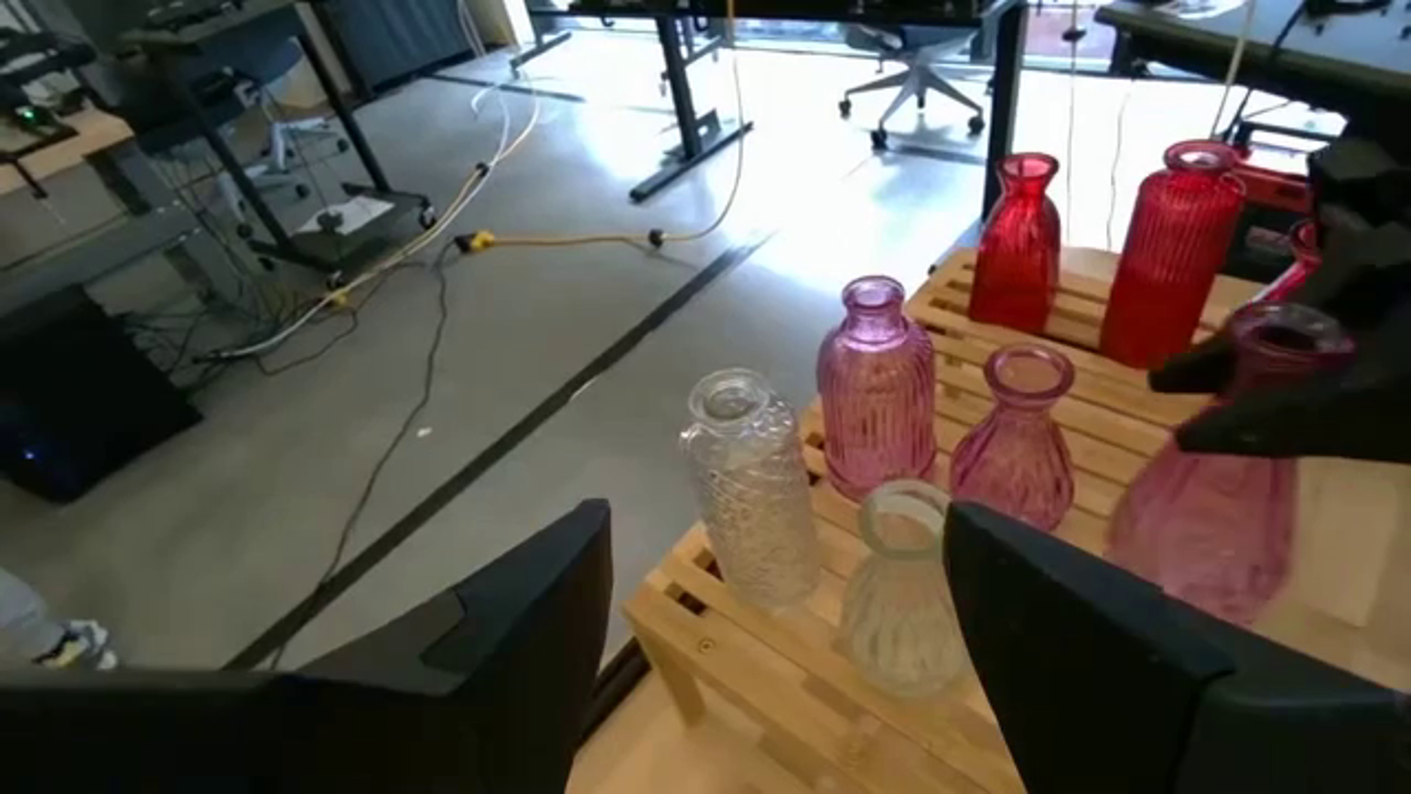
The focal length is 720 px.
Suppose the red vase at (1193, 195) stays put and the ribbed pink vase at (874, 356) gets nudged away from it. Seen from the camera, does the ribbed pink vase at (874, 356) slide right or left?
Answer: left
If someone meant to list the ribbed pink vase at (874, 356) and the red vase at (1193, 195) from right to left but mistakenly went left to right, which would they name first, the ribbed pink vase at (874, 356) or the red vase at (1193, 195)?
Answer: the ribbed pink vase
